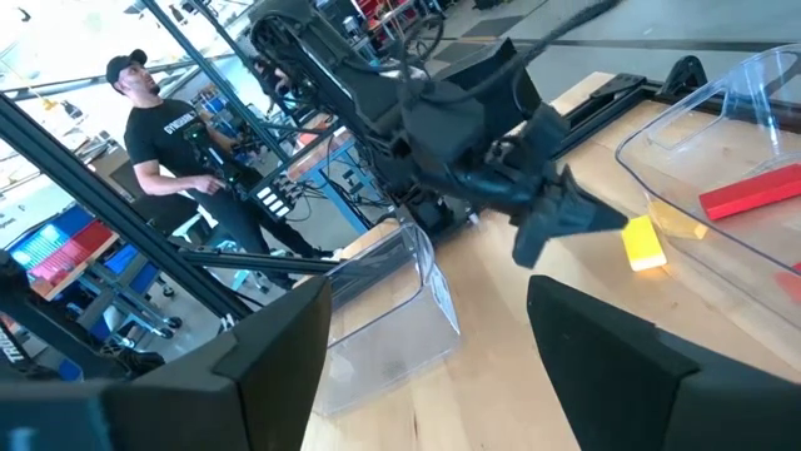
If the gripper slid straight sideways into the red block at (774, 186), which side of the red block at (774, 186), as the camera sees it, would take the hit, right or left?

Left

Suppose a calibration error shifted a marker from the yellow block at (643, 249) to the red block at (774, 186). In which direction is the shift, right or left?

Right

If horizontal pixel positions are counted from the image's right edge, is the yellow block at (643, 249)'s value larger or smaller than the gripper's?

Smaller

